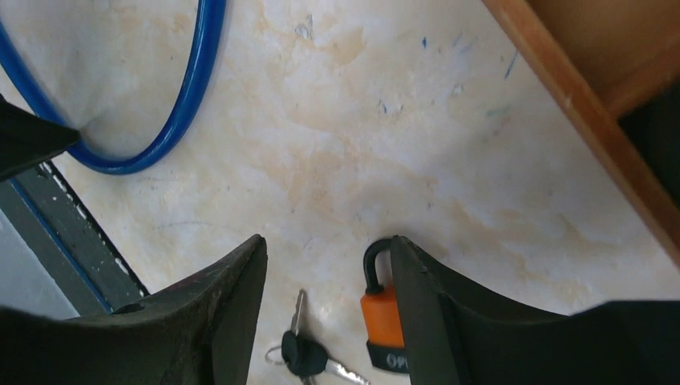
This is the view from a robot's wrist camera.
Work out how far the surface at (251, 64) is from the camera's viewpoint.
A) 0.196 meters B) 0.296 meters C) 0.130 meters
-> A
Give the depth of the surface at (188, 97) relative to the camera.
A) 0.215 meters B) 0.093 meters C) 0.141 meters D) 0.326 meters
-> A
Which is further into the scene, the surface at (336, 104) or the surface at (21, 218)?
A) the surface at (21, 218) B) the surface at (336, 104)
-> A
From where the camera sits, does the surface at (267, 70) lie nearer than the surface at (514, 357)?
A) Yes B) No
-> B
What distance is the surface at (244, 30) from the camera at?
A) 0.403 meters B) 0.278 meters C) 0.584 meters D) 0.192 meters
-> D
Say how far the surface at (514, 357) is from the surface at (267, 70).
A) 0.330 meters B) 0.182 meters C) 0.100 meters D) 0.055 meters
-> B
